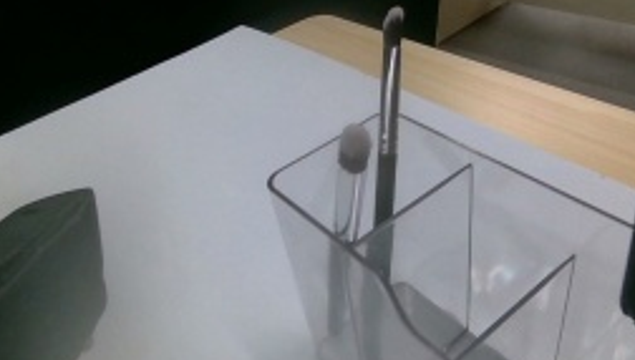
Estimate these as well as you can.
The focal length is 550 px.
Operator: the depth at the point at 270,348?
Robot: 25.7 centimetres
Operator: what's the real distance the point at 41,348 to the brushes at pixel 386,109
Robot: 15.5 centimetres
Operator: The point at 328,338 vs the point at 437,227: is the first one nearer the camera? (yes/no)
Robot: No
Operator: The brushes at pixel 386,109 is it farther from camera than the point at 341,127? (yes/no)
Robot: No
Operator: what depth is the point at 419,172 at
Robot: 21.0 centimetres
